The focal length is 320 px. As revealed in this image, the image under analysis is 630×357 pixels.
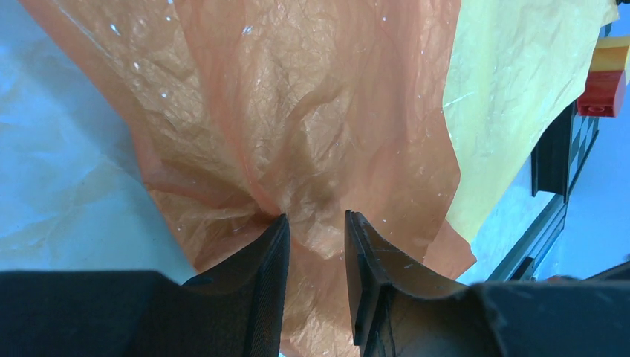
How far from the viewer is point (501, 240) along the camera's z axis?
1.280ft

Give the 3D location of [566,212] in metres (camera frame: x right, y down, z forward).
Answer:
(0.485, 0.067, 0.626)

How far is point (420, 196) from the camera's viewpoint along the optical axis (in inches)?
7.85

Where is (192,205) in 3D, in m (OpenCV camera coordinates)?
(-0.047, 0.010, 0.118)

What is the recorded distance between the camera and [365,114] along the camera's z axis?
0.520 ft

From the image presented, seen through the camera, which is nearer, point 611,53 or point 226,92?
point 226,92

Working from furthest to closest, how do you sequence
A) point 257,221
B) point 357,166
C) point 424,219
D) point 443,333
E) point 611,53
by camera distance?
point 611,53 → point 424,219 → point 357,166 → point 257,221 → point 443,333

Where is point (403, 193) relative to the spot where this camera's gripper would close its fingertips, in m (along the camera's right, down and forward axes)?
(0.051, -0.010, 0.047)

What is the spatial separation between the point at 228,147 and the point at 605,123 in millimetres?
664

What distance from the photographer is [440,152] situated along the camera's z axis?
0.646 feet

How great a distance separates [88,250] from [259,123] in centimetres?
7.1

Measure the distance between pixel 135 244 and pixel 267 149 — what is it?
0.191 feet

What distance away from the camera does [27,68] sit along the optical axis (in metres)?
0.08

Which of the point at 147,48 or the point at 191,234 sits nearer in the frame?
the point at 147,48

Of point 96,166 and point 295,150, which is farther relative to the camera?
point 295,150

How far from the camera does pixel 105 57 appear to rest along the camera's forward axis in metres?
0.09

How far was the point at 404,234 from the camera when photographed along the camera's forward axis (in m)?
0.20

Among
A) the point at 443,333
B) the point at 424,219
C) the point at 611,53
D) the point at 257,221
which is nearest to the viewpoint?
the point at 443,333

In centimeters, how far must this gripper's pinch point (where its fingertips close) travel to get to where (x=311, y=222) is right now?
0.7

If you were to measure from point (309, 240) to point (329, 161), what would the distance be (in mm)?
40

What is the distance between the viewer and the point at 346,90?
0.15 m

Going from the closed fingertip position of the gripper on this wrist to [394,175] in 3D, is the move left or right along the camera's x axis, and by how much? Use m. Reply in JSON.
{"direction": "right", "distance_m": 0.043}

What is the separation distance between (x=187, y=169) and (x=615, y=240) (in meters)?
0.76

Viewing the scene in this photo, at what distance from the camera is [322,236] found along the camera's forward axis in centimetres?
16.0

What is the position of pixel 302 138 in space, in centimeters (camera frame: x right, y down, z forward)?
(-0.8, -1.7, 13.7)

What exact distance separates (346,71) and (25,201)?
0.12 meters

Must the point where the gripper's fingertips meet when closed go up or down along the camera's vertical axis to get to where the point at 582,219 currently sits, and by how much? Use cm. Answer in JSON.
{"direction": "down", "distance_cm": 6.0}
